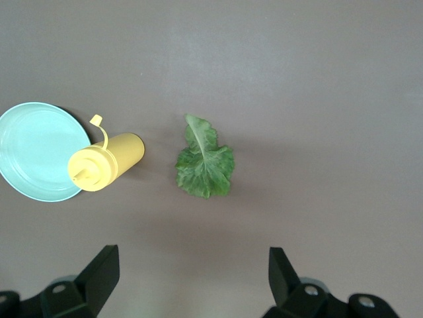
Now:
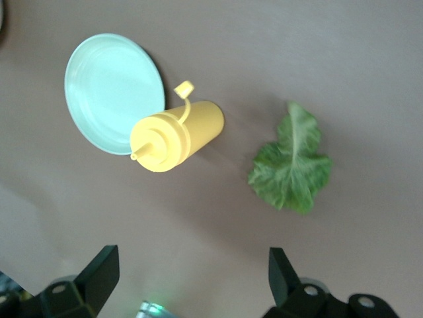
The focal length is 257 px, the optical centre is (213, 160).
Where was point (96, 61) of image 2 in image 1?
[19, 128]
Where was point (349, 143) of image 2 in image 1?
[237, 131]
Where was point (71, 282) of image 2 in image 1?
on the gripper
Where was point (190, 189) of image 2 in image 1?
[135, 209]
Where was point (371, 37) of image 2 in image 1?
[222, 58]
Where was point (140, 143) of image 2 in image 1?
[77, 170]
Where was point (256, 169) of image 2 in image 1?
[179, 173]
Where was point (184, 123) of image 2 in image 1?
[107, 148]
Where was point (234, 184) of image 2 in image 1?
[168, 191]
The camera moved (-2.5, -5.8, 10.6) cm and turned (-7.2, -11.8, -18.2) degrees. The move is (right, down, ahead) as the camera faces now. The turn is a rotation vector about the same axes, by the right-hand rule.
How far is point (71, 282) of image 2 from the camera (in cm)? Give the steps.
Match in image 1: it moves with the camera, so can't triangulate
Depth by eye: about 11.2 cm
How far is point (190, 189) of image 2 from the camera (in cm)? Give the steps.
Match in image 1: (135, 209)
Lens distortion: small
Corrected for the turn = (135, 209) rotated by (7.2, 11.8, 18.2) degrees = (184, 158)
Shift in y = 158 - 189 = -31 px
Pixels from centre = 158 - 160 = -2 px
Depth = (focal length * move down - pixels from centre * move ahead) / shift = (257 * (-5.8) - (-2) * 10.6) / (-31) = (-1490.6 - (-21.2)) / (-31) = -1469.4 / (-31) = 47.4 cm
